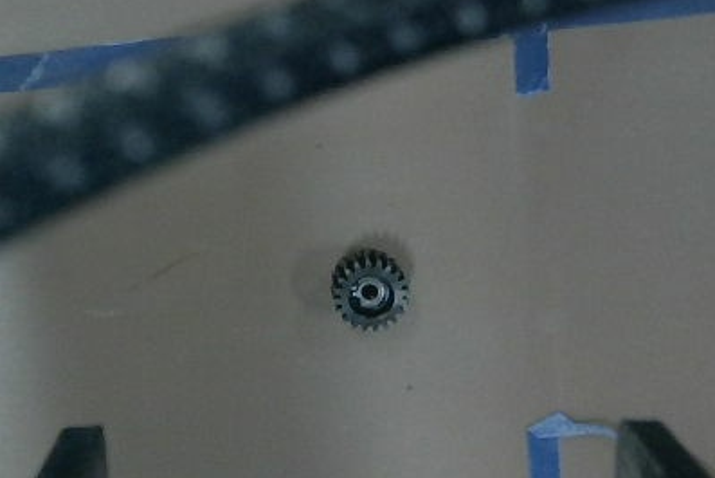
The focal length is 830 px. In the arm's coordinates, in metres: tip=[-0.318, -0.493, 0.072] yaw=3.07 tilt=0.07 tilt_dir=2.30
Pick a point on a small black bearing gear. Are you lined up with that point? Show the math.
Small black bearing gear: pixel (368, 282)
Spot straight below the gripper: (320, 286)
Gap right in the image ~ 0.014 m
Gap up in the image ~ 0.003 m
Image right, in the arm's axes = (cos(yaw), sin(yaw)) = (cos(3.07), sin(3.07)) = (-0.997, 0.072)
Image up, in the arm's axes = (-sin(yaw), cos(yaw)) = (-0.072, -0.997)
Move = gap right * image right + gap up * image up = 0.014 * (-0.997, 0.072) + 0.003 * (-0.072, -0.997) = (-0.014, -0.002) m
Goal = tip + move = (-0.318, -0.493) + (-0.014, -0.002) = (-0.332, -0.495) m
Length of the move = sqrt((-0.014)**2 + (-0.002)**2) = 0.014 m
Lined up (within 0.02 m)? 0.014 < 0.02, so yes
